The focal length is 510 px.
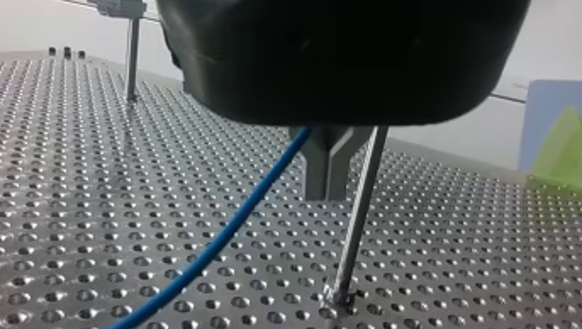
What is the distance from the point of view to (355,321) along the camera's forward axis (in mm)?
258

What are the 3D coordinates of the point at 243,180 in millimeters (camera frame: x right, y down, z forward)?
(-38, 13, 415)

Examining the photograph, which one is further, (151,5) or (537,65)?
(151,5)

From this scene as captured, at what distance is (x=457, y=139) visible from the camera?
1063mm

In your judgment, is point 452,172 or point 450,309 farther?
point 452,172

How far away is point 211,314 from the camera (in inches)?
9.52

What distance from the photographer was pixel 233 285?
10.70 inches

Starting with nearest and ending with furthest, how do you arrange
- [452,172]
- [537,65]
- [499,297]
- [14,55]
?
1. [499,297]
2. [452,172]
3. [14,55]
4. [537,65]

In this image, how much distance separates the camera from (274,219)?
1.164 feet

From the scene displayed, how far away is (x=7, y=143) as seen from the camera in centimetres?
40.0

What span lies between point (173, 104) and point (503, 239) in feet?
1.295

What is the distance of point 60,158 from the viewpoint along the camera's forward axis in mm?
392

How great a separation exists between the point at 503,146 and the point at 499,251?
713 millimetres

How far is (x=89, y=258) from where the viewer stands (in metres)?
0.268

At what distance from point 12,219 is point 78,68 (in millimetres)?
464

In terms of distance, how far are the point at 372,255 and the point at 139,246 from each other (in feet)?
0.480

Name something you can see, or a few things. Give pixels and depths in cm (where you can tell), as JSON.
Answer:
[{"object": "blue cable", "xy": [207, 250]}, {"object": "thin metal post", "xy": [355, 216], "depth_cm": 26.0}]

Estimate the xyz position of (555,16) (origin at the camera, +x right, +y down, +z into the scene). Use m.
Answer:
(0.549, -0.308, 1.086)
